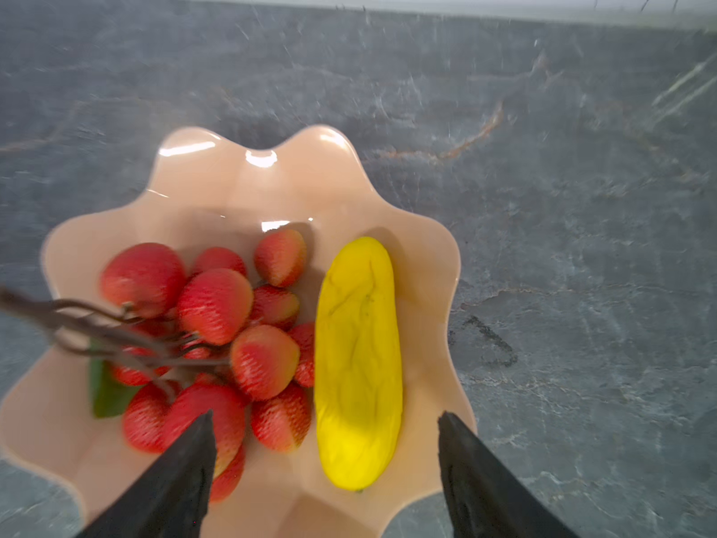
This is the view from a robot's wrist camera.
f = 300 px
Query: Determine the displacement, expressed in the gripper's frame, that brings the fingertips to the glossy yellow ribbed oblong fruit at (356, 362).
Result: Right by 0.017 metres, then down by 0.021 metres, then forward by 0.048 metres
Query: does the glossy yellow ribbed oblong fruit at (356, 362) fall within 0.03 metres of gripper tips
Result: Nope
